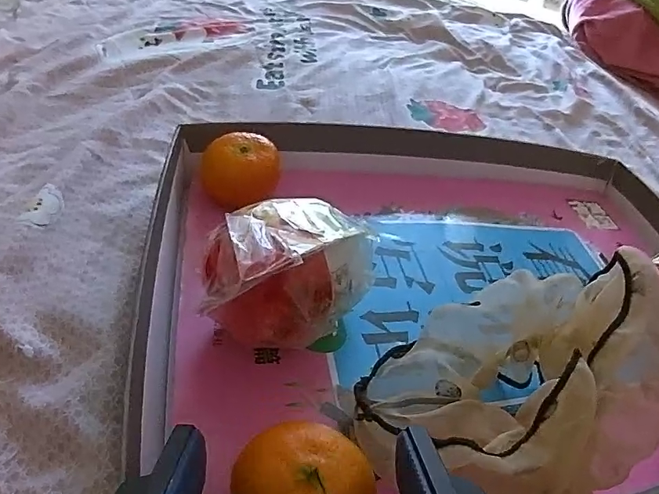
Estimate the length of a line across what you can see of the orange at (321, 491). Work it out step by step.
Actual size: about 3.8 cm
Edges: (229, 491), (377, 491)
Apparent size = 377 - 229 = 148 px
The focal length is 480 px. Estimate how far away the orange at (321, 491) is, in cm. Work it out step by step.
Depth = focal length * actual size / apparent size = 480 * 3.8 / 148 = 12.3 cm
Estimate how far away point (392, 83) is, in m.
0.391
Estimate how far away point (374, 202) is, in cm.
25.5
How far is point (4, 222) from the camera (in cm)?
20.1
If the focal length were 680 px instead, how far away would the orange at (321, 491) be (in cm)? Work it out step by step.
Depth = focal length * actual size / apparent size = 680 * 3.8 / 148 = 17.5 cm
